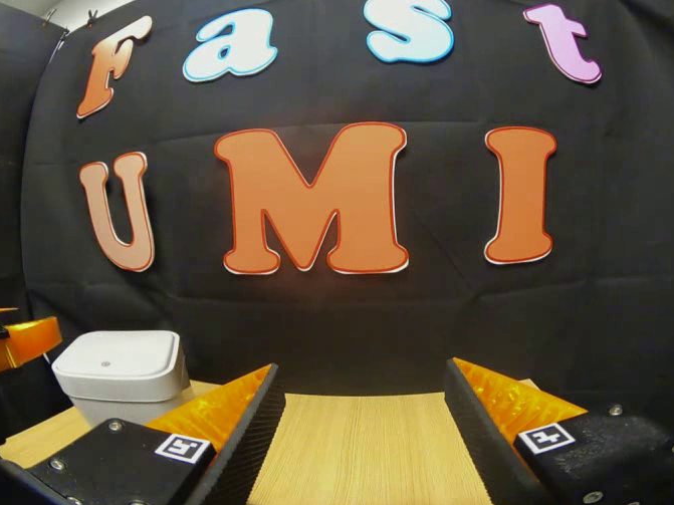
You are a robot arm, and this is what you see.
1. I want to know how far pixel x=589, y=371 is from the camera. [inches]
I'd say 24.5in.
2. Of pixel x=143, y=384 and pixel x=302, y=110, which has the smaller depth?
Pixel x=143, y=384, it seems.
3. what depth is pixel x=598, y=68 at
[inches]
Looks like 19.6in.
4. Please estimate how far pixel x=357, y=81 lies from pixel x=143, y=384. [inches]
I'd say 26.9in.
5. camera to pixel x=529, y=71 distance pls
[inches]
20.3in, roughly.
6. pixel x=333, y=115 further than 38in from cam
no
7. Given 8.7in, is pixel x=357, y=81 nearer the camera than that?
no
